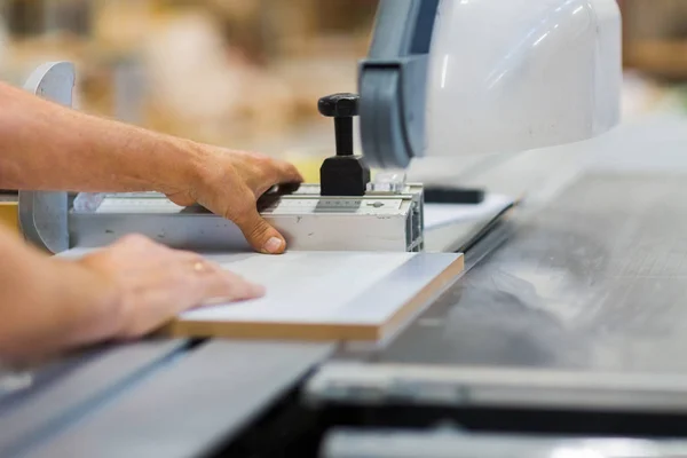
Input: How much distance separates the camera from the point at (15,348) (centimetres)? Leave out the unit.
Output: 130.3
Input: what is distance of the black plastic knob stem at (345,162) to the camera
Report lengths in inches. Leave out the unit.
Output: 70.7
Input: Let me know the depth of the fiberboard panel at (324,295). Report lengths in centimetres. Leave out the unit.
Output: 149.7
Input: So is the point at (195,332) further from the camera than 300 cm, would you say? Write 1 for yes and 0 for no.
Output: 0
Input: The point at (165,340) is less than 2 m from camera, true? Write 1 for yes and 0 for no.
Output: 1
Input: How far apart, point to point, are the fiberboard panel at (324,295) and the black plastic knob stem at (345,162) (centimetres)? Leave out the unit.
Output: 32.8
